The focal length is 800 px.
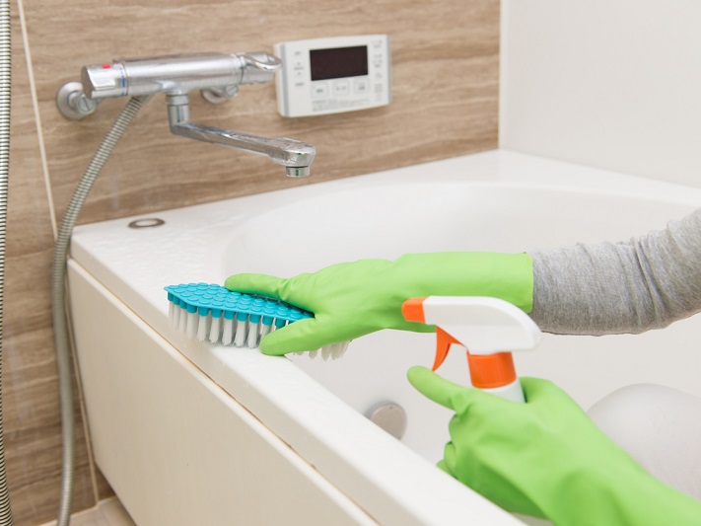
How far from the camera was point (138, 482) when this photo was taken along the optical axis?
95cm

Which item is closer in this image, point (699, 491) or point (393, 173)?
point (699, 491)

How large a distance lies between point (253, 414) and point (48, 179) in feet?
1.78

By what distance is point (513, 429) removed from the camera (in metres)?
0.50

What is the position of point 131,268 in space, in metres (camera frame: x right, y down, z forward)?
(-0.24, 0.01, 0.89)

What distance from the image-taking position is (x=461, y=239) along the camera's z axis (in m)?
1.22

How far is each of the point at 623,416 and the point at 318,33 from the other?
30.0 inches

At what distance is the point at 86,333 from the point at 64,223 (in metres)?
0.14

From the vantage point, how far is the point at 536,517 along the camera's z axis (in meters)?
0.52

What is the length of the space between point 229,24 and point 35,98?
28cm

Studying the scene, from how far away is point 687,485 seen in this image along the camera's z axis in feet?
1.99

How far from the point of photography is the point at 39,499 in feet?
3.66

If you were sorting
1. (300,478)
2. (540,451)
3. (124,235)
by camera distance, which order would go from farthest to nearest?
(124,235) > (300,478) > (540,451)

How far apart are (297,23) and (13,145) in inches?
17.0

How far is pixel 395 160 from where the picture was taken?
4.35ft

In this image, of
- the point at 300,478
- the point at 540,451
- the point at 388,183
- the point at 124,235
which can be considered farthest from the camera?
the point at 388,183

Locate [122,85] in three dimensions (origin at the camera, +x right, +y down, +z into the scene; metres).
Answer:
(-0.27, -0.21, 0.94)

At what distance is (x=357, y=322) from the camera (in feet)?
2.17

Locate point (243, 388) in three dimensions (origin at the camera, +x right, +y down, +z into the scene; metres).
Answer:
(-0.09, 0.10, 0.65)

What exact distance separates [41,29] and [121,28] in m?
0.10

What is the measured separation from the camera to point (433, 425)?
1.22 m
